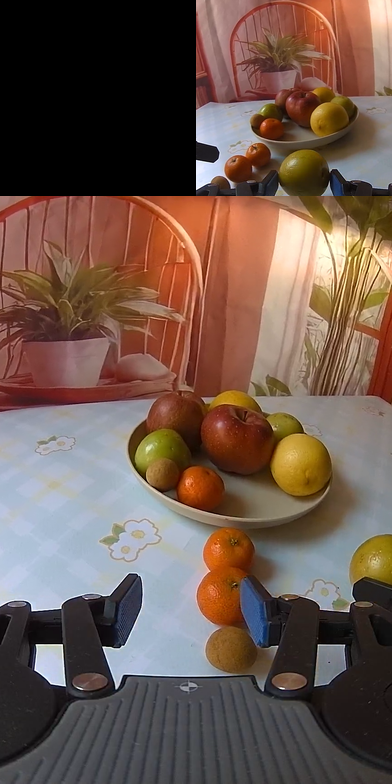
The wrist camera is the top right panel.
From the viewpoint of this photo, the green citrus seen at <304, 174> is 12.2 cm away.
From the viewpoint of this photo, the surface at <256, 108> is 49.6 cm away.
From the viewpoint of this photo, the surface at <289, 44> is 58.3 cm away.
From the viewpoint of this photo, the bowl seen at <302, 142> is 23.4 cm away.
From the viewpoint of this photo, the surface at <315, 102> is 29.6 cm away.
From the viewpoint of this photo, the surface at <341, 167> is 20.9 cm away.
